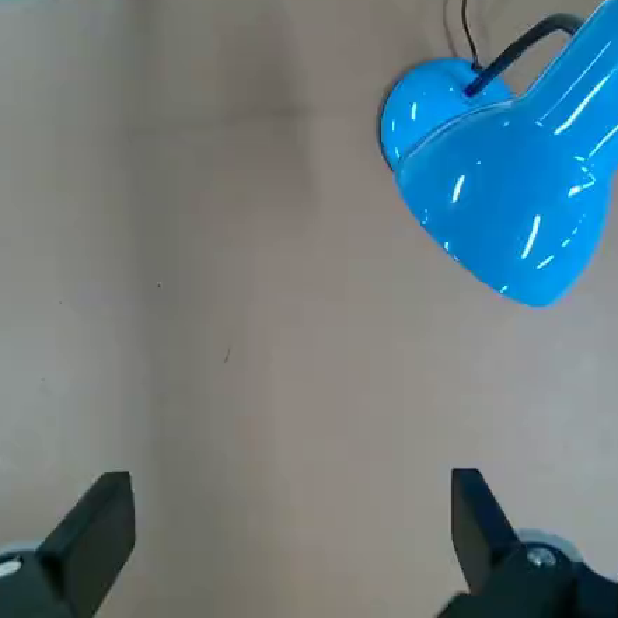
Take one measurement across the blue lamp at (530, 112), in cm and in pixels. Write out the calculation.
Real size ≈ 11.8 cm
Endpoints: (444, 247), (600, 5)
Apparent size = √((600 − 444)² + (247 − 5)²) = 288 px
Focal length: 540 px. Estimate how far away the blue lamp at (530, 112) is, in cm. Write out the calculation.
Distance = focal length × real size ÷ apparent size = 540 × 11.8 ÷ 288 = 22.1 cm
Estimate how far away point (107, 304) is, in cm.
55.8
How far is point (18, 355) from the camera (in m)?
0.559
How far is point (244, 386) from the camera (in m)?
0.562
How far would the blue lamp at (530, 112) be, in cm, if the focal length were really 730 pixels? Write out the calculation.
Distance = focal length × real size ÷ apparent size = 730 × 11.8 ÷ 288 = 29.9 cm
